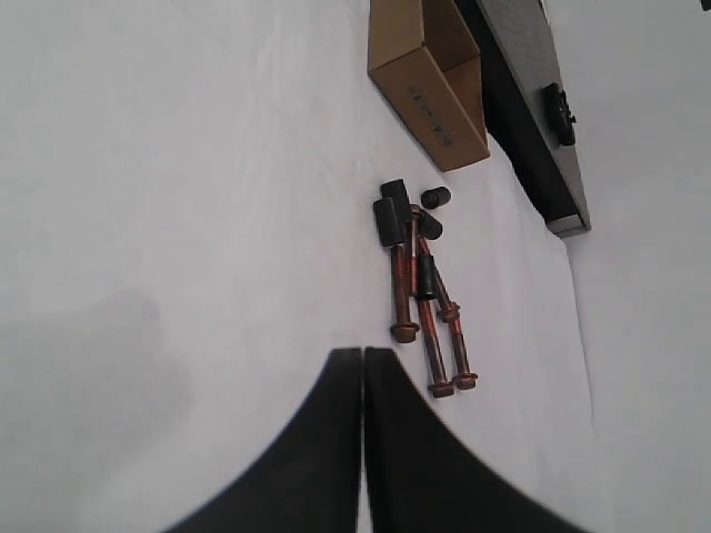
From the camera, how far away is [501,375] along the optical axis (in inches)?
21.10

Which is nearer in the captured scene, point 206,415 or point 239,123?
point 206,415

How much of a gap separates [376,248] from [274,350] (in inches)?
5.38

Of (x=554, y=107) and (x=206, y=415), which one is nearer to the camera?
(x=206, y=415)

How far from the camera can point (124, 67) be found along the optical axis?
229 millimetres

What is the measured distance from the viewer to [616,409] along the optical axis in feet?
2.79

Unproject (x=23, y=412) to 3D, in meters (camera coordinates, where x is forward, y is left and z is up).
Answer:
(0.162, 0.097, -0.050)

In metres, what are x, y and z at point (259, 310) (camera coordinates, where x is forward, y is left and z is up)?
(0.261, 0.046, -0.032)

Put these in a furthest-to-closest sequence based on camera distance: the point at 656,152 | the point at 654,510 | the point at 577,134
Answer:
the point at 577,134
the point at 656,152
the point at 654,510

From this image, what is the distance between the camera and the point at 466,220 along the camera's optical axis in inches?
22.43

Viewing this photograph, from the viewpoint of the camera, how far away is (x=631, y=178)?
1.02m

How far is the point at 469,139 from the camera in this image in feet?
1.62

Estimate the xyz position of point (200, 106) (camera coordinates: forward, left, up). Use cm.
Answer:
(26.3, 7.4, 6.5)

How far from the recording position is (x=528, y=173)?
875 mm

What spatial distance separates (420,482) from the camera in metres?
0.07

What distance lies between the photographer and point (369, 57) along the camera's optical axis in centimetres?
44.3

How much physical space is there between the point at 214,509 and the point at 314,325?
234 millimetres

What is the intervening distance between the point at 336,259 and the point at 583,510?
538 millimetres

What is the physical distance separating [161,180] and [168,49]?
0.221 feet

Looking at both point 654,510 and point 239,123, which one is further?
point 654,510

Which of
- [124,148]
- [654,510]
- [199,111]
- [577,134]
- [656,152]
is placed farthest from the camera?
[577,134]

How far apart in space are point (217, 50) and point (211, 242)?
10.7cm

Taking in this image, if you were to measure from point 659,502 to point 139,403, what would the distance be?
2.676 ft
